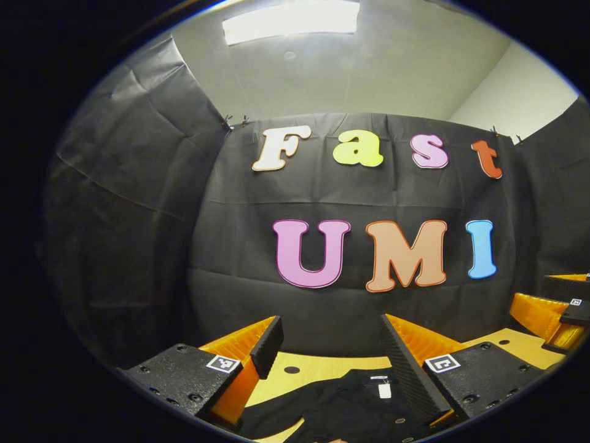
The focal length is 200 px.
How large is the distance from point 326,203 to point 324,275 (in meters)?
0.325

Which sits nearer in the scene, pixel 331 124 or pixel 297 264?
pixel 297 264

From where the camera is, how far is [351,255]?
0.676m

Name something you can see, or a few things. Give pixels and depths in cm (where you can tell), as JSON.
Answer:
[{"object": "tan table", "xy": [314, 368], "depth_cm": 49.0}, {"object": "black shirt", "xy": [345, 403]}]

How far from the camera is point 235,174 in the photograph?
96.7 centimetres

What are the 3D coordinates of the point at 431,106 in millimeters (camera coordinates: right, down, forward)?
(1334, -1399, 1313)

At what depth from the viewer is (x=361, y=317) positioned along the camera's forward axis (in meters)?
0.597

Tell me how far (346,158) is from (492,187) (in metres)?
0.711

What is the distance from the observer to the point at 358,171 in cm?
78.1

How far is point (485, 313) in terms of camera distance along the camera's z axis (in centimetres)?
38.9

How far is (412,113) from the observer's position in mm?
1538

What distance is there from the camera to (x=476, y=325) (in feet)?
1.303

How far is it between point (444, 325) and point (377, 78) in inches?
85.93

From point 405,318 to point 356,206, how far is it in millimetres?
533

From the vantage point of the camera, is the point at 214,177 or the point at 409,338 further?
the point at 214,177

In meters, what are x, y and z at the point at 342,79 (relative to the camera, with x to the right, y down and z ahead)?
(0.365, -1.603, 1.396)

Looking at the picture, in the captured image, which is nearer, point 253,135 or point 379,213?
point 379,213

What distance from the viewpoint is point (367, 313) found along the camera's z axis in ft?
1.952
